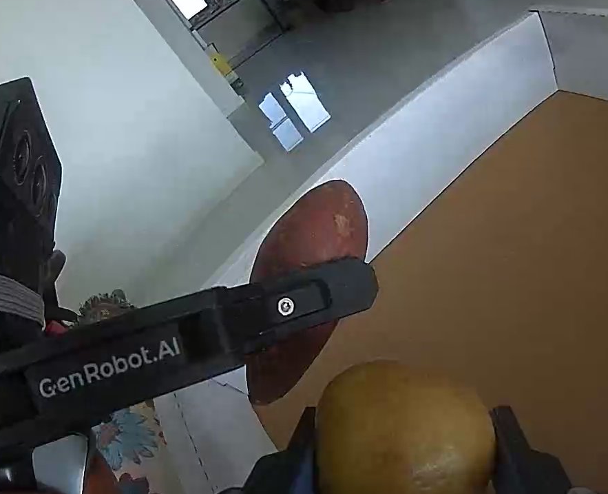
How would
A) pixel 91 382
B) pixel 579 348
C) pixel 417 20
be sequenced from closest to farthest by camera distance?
pixel 91 382
pixel 579 348
pixel 417 20

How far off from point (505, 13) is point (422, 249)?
7.752 feet

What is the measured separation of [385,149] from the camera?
322 mm

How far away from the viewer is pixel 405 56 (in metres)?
2.174

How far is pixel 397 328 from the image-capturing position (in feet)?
0.949

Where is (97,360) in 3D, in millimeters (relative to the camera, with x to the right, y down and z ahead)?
(-43, 21, 76)

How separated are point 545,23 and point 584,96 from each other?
0.279ft

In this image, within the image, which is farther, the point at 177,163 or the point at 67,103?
the point at 177,163

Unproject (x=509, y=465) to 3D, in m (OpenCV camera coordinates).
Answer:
(0.044, 0.048, 0.076)

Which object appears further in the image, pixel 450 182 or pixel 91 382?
pixel 450 182

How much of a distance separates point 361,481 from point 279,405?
0.234 metres

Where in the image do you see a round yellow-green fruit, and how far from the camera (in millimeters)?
(404, 446), 85 millimeters

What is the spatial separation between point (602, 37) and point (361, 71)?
2226 millimetres

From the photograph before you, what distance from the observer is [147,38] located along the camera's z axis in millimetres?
1565

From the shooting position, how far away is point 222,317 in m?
0.088

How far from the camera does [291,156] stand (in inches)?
79.65

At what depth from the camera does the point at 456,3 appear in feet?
8.141

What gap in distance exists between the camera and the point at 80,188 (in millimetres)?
1766

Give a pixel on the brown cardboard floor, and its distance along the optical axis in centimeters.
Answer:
(606, 263), 22.1 centimeters
